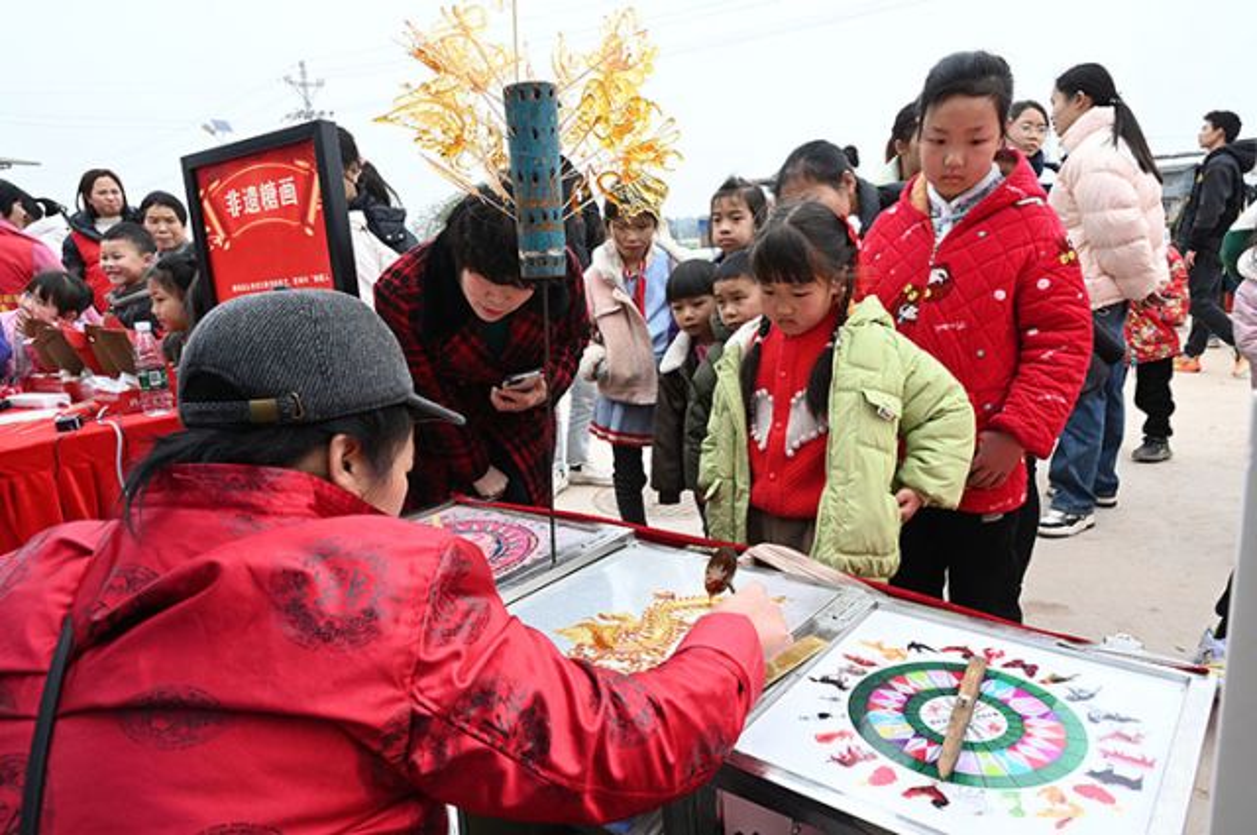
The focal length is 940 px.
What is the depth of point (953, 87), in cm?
169.1
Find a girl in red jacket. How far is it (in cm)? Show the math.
Pixel: (983, 321)
Endpoints: (971, 54), (994, 612)
Size in pixels = √((994 − 971)² + (612 − 54)²) = 558 px
Actual size ≈ 105.4 cm
Depth = focal length × actual size ÷ size in pixels = 940 × 105.4 ÷ 558 = 177.6 cm
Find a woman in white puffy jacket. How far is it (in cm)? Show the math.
Pixel: (1110, 276)
Endpoints: (1087, 527), (1110, 75)
Size in pixels = √((1110 − 1087)² + (527 − 75)²) = 453 px
Actual size ≈ 139.6 cm
Depth = focal length × actual size ÷ size in pixels = 940 × 139.6 ÷ 453 = 289.7 cm
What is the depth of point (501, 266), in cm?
173.9
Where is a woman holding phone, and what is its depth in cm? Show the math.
Pixel: (482, 354)
Endpoints: (470, 197), (501, 500)
Size in pixels = √((501 − 470)² + (500 − 197)²) = 305 px
Actual size ≈ 66.2 cm
Depth = focal length × actual size ÷ size in pixels = 940 × 66.2 ÷ 305 = 204.0 cm
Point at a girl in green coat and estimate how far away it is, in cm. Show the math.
Pixel: (829, 411)
Endpoints: (798, 203), (853, 572)
Size in pixels = √((853 − 798)² + (572 − 203)²) = 373 px
Actual size ≈ 66.9 cm
Depth = focal length × actual size ÷ size in pixels = 940 × 66.9 ÷ 373 = 168.6 cm
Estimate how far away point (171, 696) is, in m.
0.884
